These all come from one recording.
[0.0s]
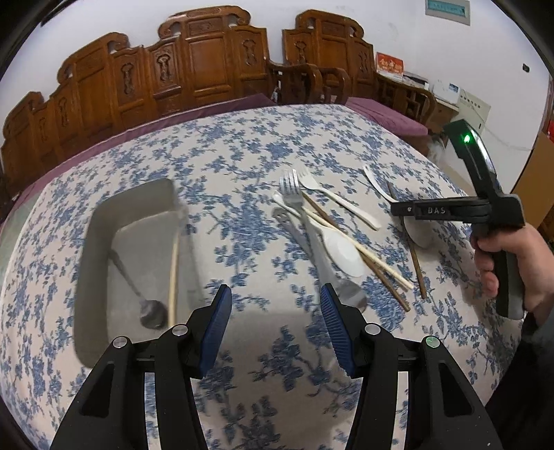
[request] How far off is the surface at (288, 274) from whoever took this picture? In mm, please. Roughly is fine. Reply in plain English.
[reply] The camera is 211 mm from the surface at (288, 274).
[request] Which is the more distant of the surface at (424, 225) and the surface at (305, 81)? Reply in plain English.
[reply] The surface at (305, 81) sits farther back.
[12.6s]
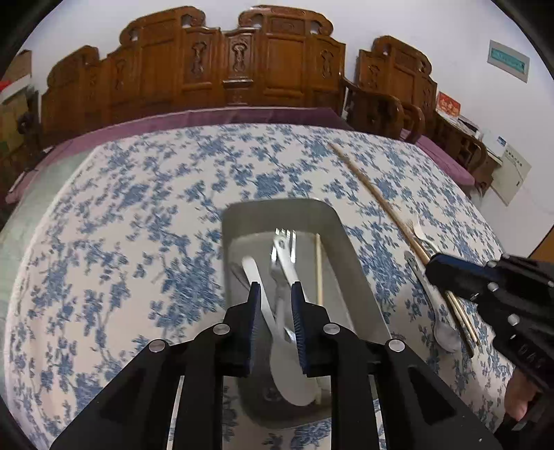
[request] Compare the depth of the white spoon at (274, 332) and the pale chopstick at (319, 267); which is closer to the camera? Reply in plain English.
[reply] Should be the white spoon.
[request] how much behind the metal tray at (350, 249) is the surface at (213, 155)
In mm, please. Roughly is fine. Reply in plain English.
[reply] About 185 mm further away.
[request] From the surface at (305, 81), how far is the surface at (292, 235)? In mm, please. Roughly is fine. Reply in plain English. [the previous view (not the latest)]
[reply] Somewhere around 746 mm.
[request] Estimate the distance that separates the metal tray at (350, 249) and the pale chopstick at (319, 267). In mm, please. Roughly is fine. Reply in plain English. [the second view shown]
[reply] 50 mm
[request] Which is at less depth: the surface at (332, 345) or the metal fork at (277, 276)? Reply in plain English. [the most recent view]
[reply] That's the surface at (332, 345).
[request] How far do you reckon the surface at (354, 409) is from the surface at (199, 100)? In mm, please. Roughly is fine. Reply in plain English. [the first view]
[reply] Straight line: 1302 mm.
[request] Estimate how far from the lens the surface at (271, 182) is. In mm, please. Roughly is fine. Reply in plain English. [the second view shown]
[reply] It's roughly 339 mm from the lens.
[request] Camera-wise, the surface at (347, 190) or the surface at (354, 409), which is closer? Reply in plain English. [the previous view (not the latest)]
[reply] The surface at (354, 409) is in front.
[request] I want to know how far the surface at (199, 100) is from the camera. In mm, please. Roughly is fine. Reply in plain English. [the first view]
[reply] Somewhere near 942 mm.
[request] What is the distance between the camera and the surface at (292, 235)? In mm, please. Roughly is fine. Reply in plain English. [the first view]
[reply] It's 244 mm away.
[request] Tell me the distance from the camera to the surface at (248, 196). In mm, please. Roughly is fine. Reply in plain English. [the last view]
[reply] Approximately 310 mm.
